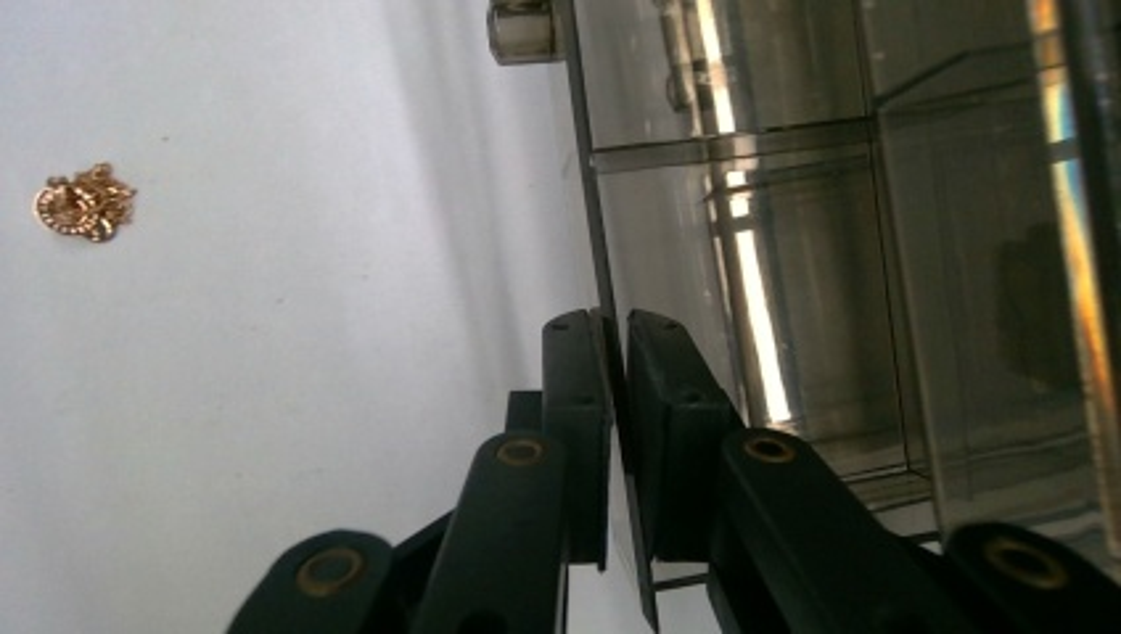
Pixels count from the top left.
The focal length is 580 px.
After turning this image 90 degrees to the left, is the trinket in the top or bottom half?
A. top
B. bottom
B
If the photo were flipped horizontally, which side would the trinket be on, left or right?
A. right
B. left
A
